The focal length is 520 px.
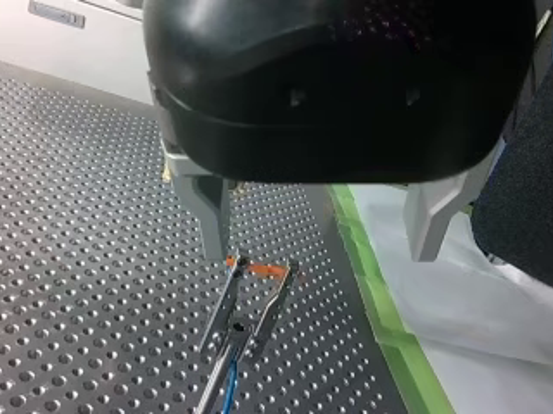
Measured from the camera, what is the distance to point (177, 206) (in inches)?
23.66

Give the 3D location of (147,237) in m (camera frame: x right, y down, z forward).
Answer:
(-0.128, 0.030, 0.525)

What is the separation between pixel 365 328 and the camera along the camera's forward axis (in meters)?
0.52

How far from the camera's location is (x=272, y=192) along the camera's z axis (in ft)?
2.35

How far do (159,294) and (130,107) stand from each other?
43.8 centimetres

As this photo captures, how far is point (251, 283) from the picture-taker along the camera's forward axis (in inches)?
20.36

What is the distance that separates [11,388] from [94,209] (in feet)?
0.77

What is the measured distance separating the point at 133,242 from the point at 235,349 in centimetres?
27.3

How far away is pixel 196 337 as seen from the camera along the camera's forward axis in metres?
0.42

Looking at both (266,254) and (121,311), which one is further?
(266,254)

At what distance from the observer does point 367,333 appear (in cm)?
51.2

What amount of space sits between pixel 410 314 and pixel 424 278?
117 millimetres

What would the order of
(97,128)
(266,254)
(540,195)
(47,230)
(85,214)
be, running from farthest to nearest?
(540,195), (97,128), (266,254), (85,214), (47,230)

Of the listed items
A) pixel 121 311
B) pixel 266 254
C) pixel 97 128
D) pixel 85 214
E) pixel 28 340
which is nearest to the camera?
pixel 28 340

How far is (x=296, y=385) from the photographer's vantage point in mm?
416

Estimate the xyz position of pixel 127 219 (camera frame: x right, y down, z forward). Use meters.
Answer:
(-0.154, 0.013, 0.542)

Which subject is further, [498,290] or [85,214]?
[498,290]

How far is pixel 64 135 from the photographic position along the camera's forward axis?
654 mm

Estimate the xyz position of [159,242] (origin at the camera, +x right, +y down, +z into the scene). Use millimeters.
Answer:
(-116, 35, 524)

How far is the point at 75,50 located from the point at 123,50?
10.6 cm

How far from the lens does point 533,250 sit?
827mm

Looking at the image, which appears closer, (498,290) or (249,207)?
(249,207)

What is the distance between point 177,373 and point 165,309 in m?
0.07
